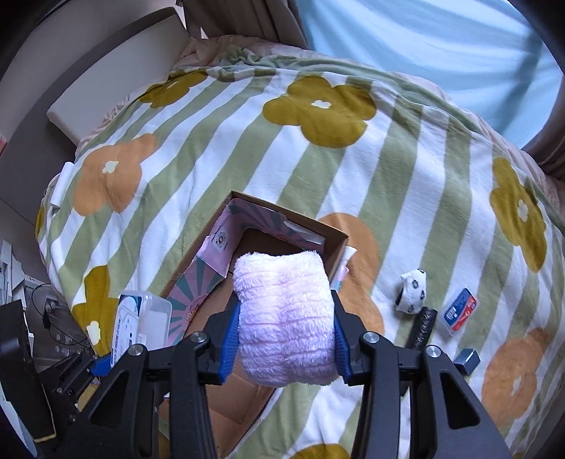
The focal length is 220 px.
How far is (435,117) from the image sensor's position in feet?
1.18

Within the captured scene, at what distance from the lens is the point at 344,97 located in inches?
17.16

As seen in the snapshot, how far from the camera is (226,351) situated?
0.239ft

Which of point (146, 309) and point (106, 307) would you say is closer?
point (146, 309)

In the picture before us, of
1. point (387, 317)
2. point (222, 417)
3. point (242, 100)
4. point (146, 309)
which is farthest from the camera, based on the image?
point (242, 100)

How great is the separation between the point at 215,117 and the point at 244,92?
0.16m

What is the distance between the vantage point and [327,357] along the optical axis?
83mm

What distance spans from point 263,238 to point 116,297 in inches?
12.92

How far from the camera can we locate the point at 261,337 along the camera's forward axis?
0.301ft

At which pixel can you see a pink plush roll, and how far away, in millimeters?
(285, 315), 94 millimeters

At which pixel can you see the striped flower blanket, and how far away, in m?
[247, 141], 0.406 m

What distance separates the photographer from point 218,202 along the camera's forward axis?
0.38m

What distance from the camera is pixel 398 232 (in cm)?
33.2

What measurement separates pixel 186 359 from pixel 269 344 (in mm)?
41

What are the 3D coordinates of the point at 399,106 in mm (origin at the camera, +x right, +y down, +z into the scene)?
(280, -323, 390)

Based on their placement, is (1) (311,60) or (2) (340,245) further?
(1) (311,60)

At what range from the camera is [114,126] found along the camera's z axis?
0.48 m

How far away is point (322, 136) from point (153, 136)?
43.9cm

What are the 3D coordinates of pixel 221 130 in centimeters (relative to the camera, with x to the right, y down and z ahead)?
(-13.8, -24.7, 42.5)
